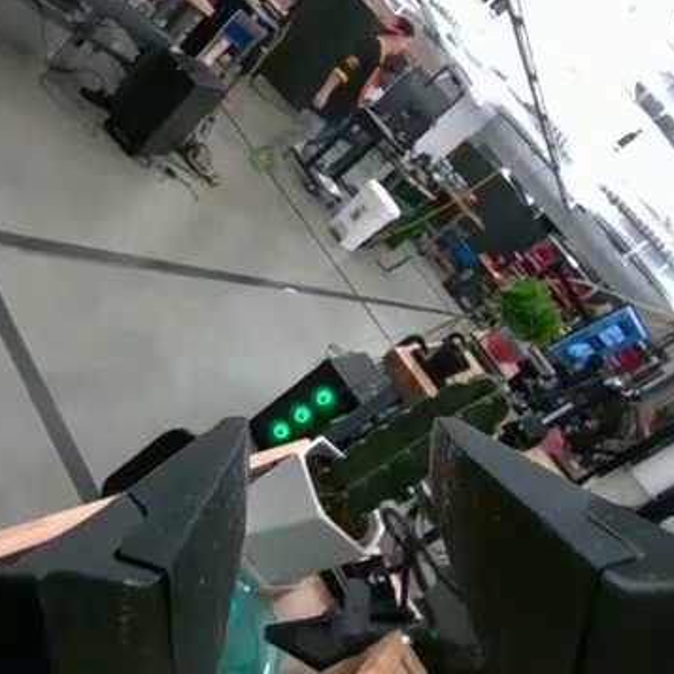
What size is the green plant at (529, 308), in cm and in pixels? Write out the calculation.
Actual span ≈ 22.2 cm
Endpoints: (501, 287), (561, 331)
Apparent span = √((561 - 501)² + (331 - 287)²) = 74 px
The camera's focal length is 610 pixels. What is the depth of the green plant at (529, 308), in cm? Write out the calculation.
Depth = focal length × actual span / apparent span = 610 × 22.2 / 74 = 183.0 cm
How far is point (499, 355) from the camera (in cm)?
220.6
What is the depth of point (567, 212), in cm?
513.4
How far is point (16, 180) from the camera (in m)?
2.567
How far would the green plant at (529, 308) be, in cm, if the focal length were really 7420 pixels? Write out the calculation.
Depth = focal length × actual span / apparent span = 7420 × 22.2 / 74 = 2226.0 cm
